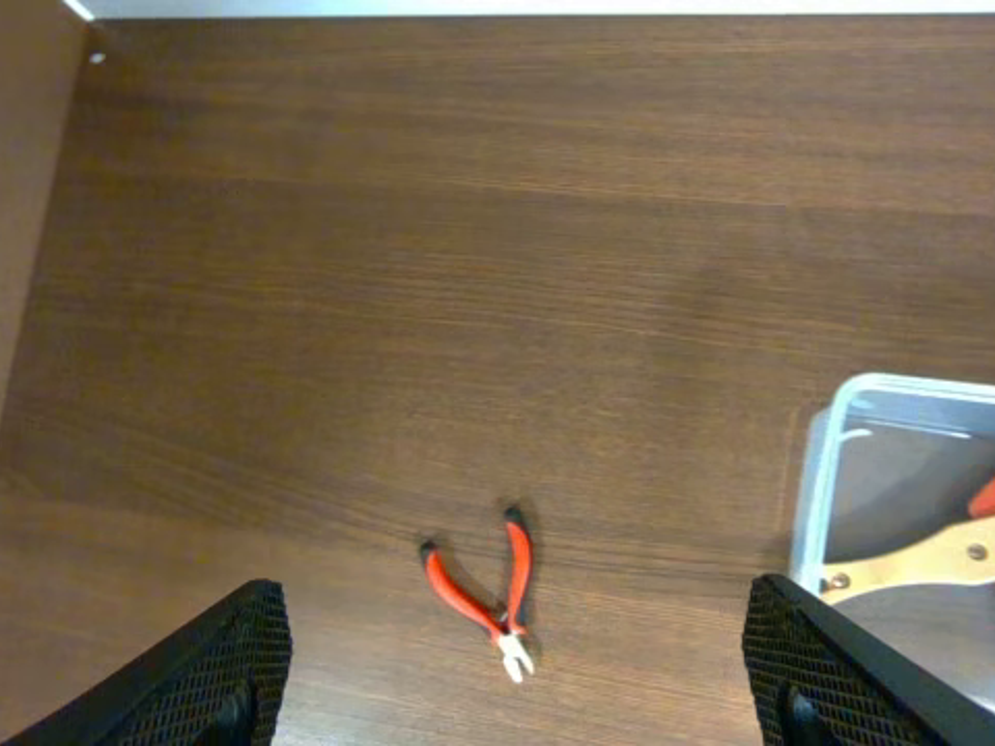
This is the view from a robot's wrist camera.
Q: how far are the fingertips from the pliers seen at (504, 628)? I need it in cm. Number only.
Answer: 38.8
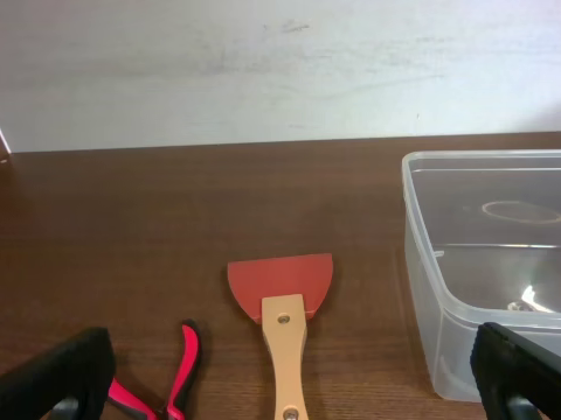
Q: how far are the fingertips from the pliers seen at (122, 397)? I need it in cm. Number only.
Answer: 21.6
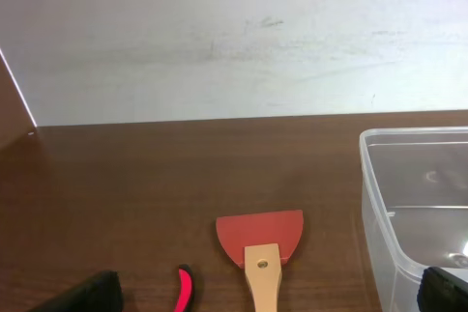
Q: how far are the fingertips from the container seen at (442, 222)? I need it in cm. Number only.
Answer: 31.3
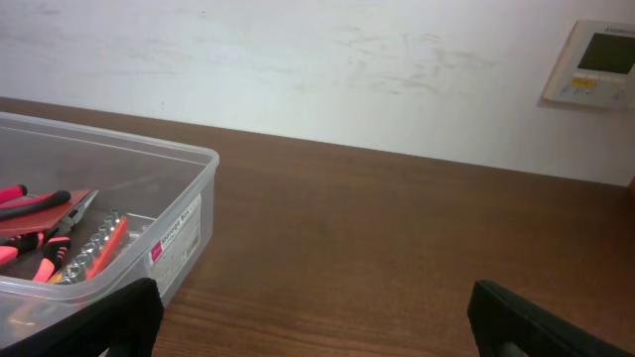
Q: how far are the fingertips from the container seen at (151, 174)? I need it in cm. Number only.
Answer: 30.5
